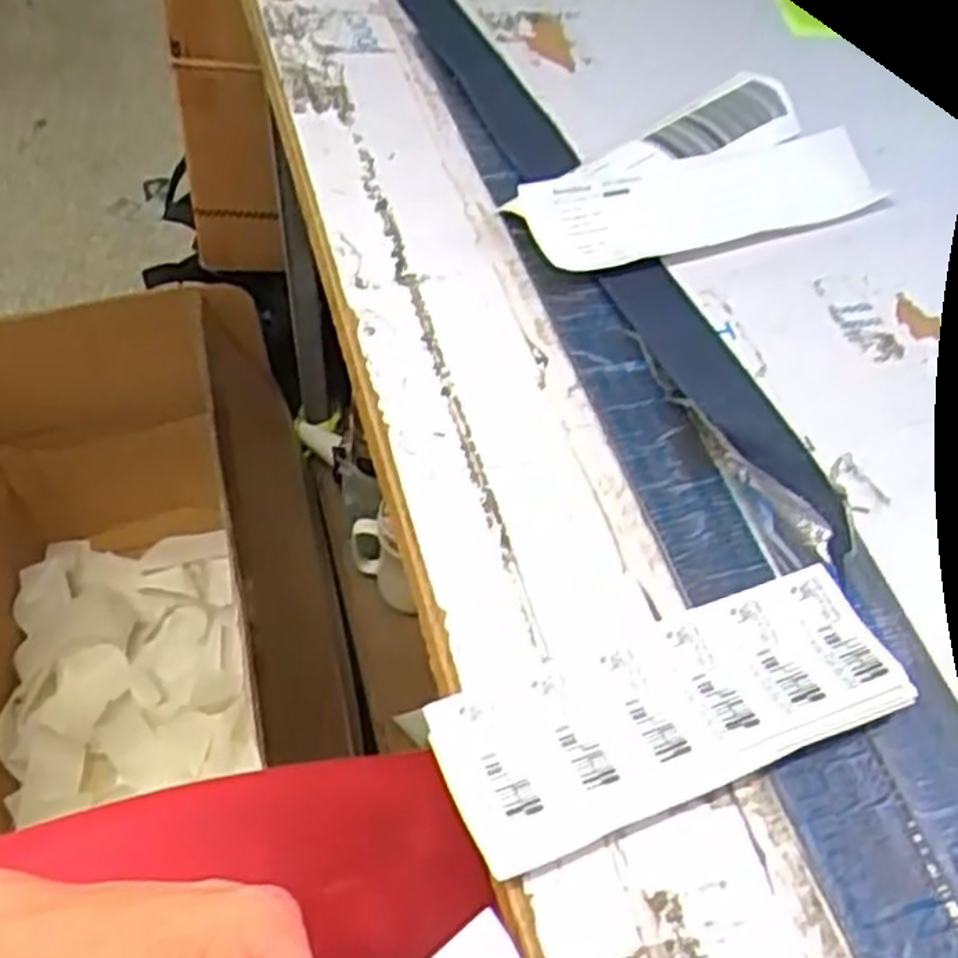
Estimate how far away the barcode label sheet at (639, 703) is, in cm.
31.3
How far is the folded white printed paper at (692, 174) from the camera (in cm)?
51.0
